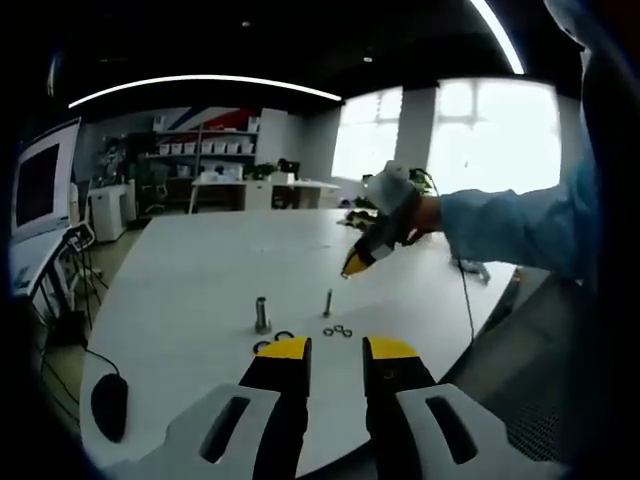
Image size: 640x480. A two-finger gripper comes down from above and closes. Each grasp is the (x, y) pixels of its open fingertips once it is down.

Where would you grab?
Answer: [[244, 312], [278, 314]]

